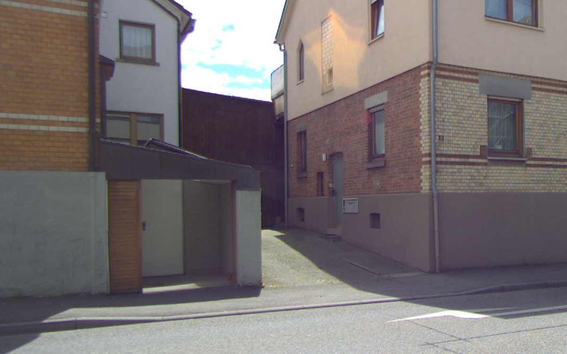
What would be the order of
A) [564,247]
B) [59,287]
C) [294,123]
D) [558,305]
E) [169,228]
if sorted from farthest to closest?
[294,123]
[564,247]
[169,228]
[59,287]
[558,305]

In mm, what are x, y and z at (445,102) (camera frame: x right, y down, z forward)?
(3622, -1629, 11310)

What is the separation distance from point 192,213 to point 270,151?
9927mm

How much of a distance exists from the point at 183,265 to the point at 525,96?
29.0 feet

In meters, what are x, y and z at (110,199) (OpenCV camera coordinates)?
(-2.76, 0.37, 9.07)

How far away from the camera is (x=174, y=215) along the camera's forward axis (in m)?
11.4

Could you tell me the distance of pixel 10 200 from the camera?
846 cm

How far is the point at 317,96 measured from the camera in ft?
54.5

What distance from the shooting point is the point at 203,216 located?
1152cm

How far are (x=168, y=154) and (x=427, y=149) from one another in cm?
537

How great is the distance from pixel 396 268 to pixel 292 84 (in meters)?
9.41

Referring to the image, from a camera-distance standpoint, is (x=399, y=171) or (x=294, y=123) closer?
(x=399, y=171)

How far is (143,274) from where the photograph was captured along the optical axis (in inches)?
432

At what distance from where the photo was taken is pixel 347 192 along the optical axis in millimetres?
14500

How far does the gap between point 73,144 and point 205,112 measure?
1166cm

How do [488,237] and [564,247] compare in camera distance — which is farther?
[564,247]

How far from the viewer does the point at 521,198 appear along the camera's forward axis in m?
11.9

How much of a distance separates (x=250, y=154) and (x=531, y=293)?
14004 millimetres

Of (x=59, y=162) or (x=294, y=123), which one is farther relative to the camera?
(x=294, y=123)

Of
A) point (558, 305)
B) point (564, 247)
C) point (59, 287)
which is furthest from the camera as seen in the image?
point (564, 247)

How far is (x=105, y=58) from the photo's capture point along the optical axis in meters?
11.0

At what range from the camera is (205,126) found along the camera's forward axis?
20371 mm

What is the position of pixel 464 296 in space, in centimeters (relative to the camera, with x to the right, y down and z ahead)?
(297, 189, 815)
